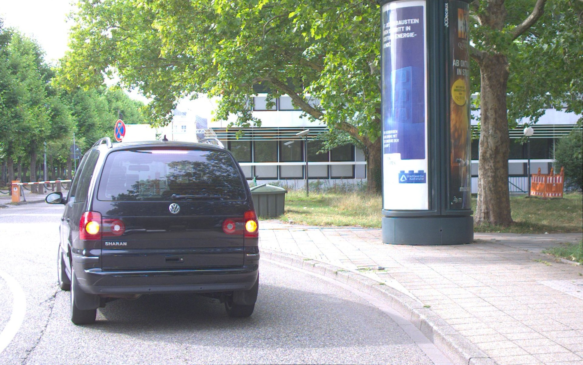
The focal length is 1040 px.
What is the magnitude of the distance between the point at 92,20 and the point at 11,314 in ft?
98.9

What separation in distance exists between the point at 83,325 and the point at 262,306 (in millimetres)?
1622

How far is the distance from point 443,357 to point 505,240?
10.5m

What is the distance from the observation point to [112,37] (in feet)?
127

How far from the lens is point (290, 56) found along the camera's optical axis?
4319 cm

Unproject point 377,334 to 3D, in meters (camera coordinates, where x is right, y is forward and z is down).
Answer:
(0.79, 9.29, 1.38)

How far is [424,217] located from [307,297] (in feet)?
18.1

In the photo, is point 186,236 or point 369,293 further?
point 369,293

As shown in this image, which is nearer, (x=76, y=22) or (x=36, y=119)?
(x=76, y=22)

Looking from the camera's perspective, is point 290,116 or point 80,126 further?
point 80,126

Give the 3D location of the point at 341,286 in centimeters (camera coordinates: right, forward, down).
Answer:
(63, 1276, 132)

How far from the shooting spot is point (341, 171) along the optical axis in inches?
2245

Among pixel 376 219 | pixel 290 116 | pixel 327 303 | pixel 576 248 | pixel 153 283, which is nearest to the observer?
pixel 153 283

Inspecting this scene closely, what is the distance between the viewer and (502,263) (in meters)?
13.9

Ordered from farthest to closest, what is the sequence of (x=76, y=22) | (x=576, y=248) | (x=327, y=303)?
1. (x=76, y=22)
2. (x=576, y=248)
3. (x=327, y=303)

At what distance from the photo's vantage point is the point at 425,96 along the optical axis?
16.9m

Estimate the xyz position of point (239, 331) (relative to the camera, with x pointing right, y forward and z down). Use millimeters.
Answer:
(-461, 9540, 1393)

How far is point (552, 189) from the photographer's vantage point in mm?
45871

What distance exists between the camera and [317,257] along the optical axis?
15344 mm

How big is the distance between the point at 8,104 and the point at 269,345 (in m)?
44.5

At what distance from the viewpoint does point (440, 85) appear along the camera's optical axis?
661 inches

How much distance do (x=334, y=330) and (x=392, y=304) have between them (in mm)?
1886

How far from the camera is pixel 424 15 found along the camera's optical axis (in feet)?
55.4
